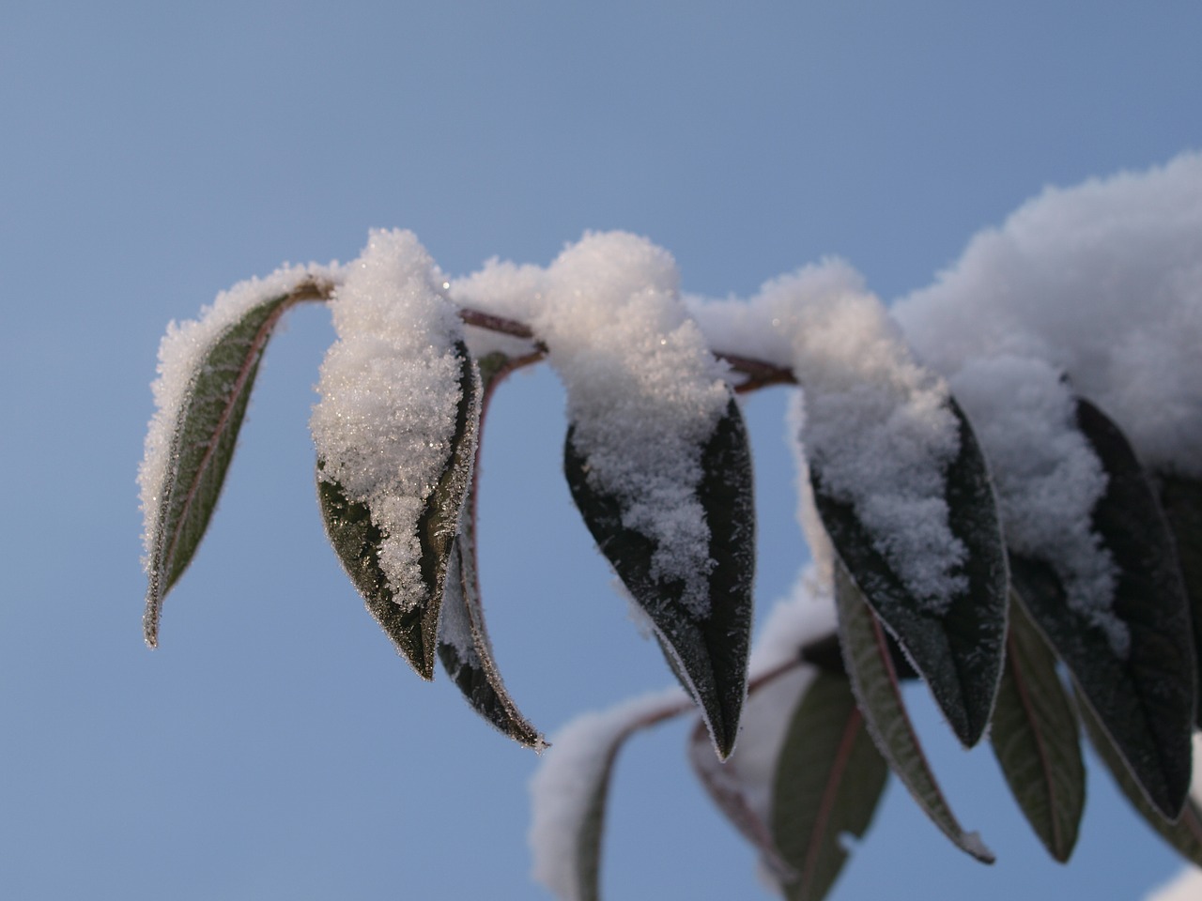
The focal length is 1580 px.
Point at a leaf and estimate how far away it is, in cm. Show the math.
Position in the image: (1148, 617)
Edges: (1090, 404), (1166, 815)
Size in pixels = √((1166 - 1090)² + (815 - 404)²) = 418 px
Actual size ≈ 5.3 cm
Depth = focal length × actual size / size in pixels = 1580 × 5.3 / 418 = 20.0 cm
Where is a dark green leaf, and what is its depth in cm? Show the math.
Position in the image: (207, 442)
Edges: (146, 637), (308, 280)
Size in pixels = √((308 - 146)² + (637 - 280)²) = 392 px
Actual size ≈ 4.3 cm
Depth = focal length × actual size / size in pixels = 1580 × 4.3 / 392 = 17.3 cm
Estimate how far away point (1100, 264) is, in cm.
24.3
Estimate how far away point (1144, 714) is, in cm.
19.7
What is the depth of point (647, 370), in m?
0.179
